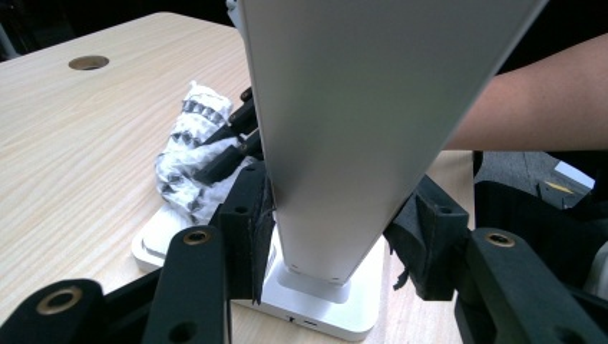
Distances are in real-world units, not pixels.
<question>I'd like to know the distance between pixel x=48, y=131 and pixel x=46, y=102.</question>
<answer>Approx. 62 mm.</answer>
<question>I'd like to know the distance between pixel x=73, y=96 and pixel x=152, y=82.</question>
<answer>Approx. 90 mm.</answer>
<question>I'd like to know the distance between pixel x=255, y=287 and pixel x=383, y=317.</question>
<answer>Approx. 156 mm.</answer>
